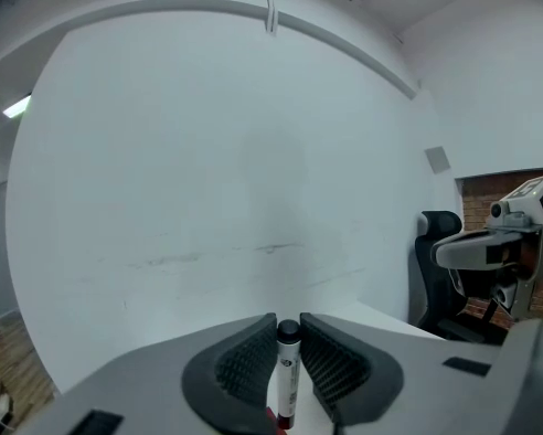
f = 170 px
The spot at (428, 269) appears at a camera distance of 66.1 centimeters.
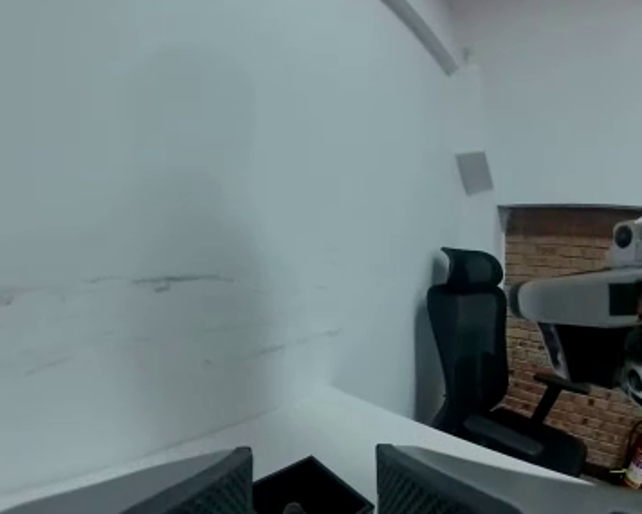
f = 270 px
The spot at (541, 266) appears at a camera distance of 124.2 centimeters.
